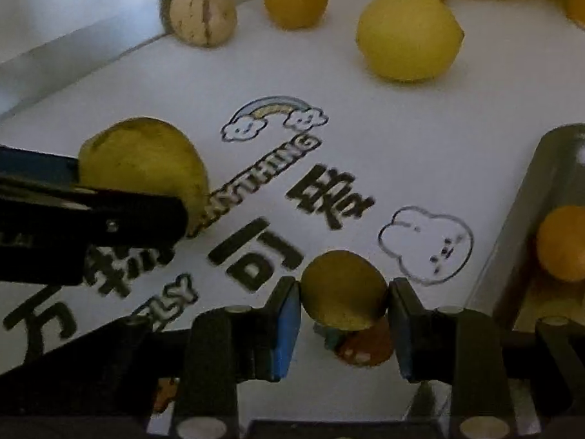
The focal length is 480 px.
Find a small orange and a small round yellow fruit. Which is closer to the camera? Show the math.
Small orange: at (569, 237), depth ≈ 17.8 cm
Small round yellow fruit: at (408, 33), depth ≈ 26.1 cm
Depths: 17.8 < 26.1
Closer: small orange
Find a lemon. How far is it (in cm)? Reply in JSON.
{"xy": [139, 156], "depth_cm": 16.5}
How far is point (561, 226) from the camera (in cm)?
18.2
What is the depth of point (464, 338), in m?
0.082
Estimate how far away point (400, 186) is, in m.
0.230
